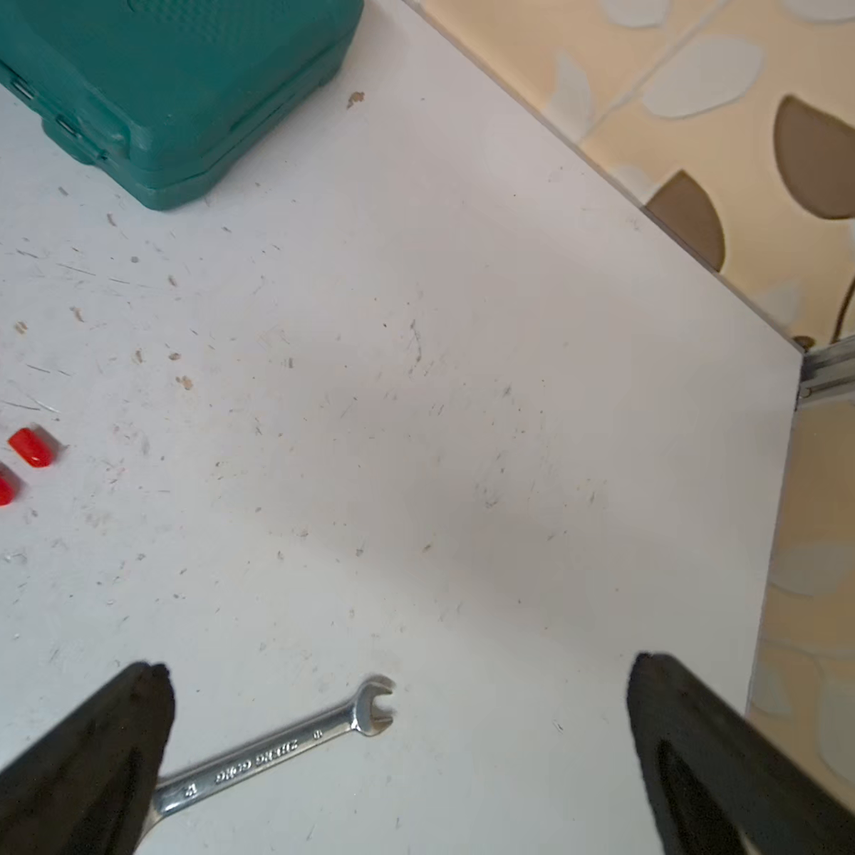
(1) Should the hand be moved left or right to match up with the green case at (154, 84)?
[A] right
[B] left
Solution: B
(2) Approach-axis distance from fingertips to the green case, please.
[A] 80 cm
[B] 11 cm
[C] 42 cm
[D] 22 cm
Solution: D
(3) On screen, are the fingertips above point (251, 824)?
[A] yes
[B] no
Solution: A
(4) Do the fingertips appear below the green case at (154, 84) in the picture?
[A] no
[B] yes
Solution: B
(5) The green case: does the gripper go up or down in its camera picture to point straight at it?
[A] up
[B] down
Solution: A
